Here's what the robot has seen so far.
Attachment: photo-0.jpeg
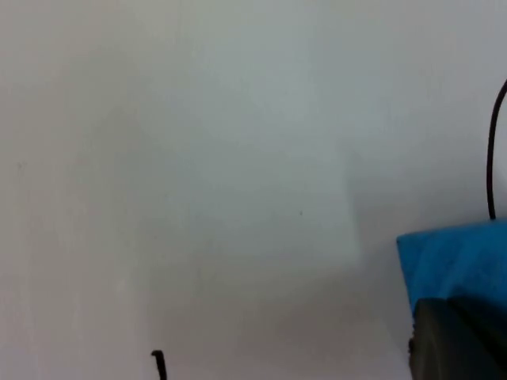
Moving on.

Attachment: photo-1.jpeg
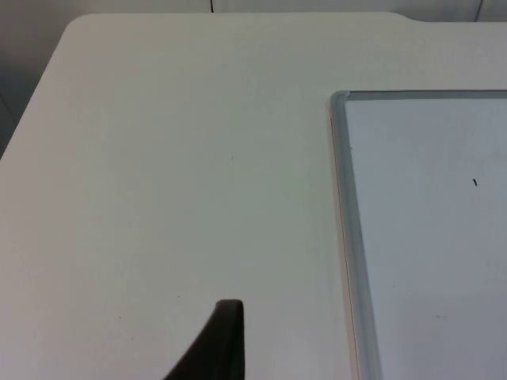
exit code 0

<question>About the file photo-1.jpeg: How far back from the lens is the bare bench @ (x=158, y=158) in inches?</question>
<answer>I'd estimate 21.3 in.</answer>
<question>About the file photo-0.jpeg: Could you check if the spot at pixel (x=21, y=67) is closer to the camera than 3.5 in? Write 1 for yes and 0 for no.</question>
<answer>0</answer>
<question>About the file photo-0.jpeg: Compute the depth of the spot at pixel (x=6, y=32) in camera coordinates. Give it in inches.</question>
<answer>The camera is 5.5 in from the spot at pixel (x=6, y=32).</answer>
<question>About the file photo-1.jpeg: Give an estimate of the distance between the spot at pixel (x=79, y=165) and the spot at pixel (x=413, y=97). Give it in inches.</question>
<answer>Just about 15.8 in.</answer>
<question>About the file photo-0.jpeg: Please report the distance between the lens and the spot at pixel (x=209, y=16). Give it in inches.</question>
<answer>Looks like 6.2 in.</answer>
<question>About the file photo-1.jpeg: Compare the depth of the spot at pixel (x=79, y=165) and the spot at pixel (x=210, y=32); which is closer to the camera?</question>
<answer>The nearer one is the spot at pixel (x=79, y=165).</answer>
